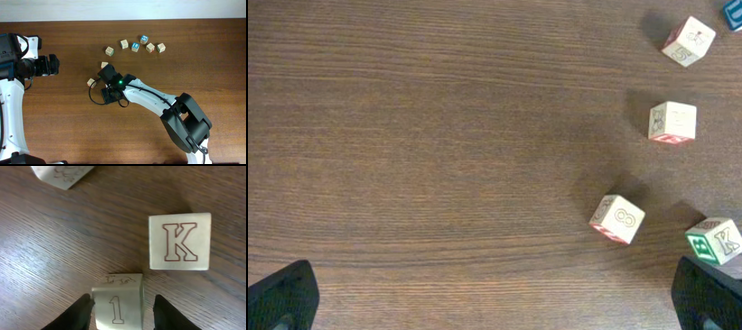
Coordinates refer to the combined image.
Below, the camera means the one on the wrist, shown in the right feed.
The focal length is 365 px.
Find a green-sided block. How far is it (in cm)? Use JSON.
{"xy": [716, 240], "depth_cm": 31.5}
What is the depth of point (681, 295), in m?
0.09
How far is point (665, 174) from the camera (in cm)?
35.0
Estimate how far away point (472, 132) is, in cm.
33.2
